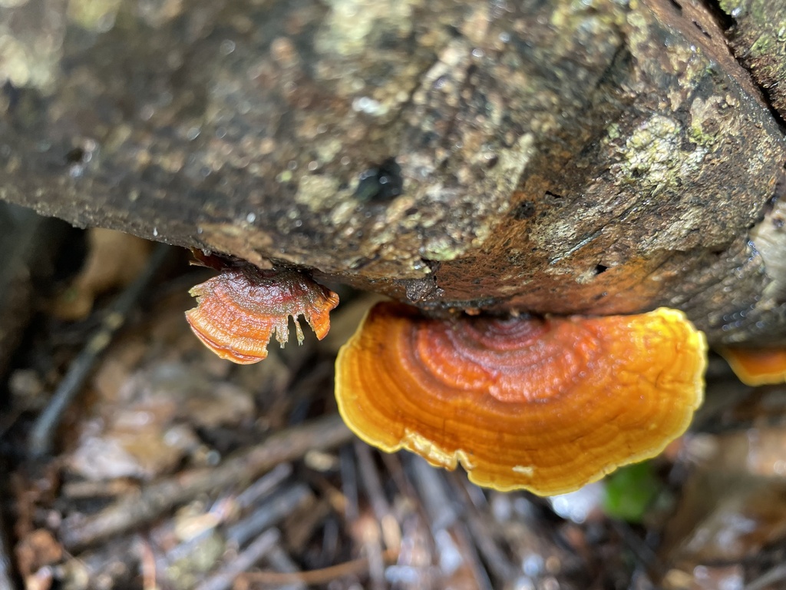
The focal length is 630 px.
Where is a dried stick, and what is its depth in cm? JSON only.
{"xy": [203, 482], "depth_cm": 14.5}
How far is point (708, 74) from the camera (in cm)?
7.4
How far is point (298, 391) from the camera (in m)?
0.165
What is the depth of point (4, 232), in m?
0.138
